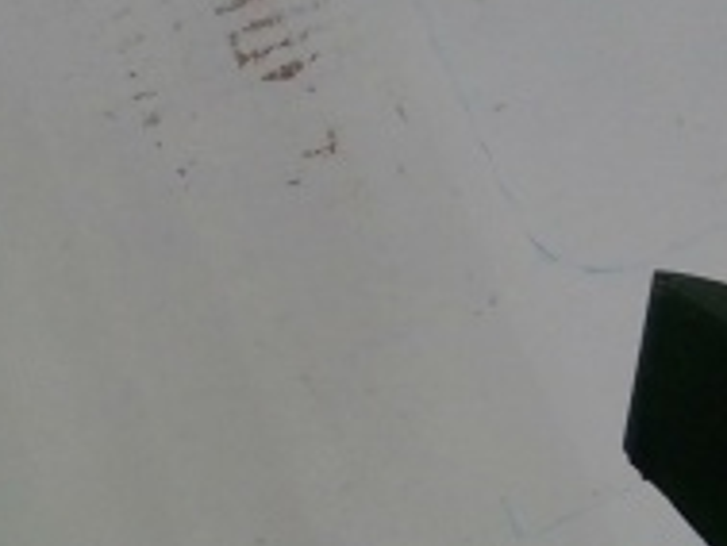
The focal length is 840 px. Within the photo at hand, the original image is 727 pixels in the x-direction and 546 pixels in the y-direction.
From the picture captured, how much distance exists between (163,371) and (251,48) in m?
0.13

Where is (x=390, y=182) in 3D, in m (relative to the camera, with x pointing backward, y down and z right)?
(-0.323, -0.034, 0.009)

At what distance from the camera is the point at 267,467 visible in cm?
29.0

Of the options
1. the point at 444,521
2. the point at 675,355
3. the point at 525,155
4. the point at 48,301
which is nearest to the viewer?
the point at 675,355

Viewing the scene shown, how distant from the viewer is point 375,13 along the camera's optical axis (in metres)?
0.34

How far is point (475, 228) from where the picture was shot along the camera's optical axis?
0.33 m

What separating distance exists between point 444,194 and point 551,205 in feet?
0.14

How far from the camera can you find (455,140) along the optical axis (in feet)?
1.09

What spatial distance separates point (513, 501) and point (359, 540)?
5.8 centimetres

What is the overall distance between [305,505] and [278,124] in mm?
139

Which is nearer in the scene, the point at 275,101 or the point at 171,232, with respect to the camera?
the point at 171,232

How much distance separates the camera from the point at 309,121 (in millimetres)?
319

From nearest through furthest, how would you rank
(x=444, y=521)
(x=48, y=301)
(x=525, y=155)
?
(x=48, y=301), (x=444, y=521), (x=525, y=155)

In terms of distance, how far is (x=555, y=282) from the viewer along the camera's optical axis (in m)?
0.33

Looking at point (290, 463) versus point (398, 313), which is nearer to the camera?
point (290, 463)

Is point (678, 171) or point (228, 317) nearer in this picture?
point (228, 317)

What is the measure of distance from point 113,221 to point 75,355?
0.165 ft

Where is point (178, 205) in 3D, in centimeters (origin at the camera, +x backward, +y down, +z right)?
(-29.9, -2.5, -6.7)

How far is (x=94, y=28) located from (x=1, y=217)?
81 millimetres

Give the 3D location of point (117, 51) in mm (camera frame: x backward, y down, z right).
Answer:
(-304, -84, -92)

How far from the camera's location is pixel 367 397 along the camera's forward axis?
30.5cm

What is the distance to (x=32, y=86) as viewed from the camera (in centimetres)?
29.2

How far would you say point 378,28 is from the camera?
33.4cm
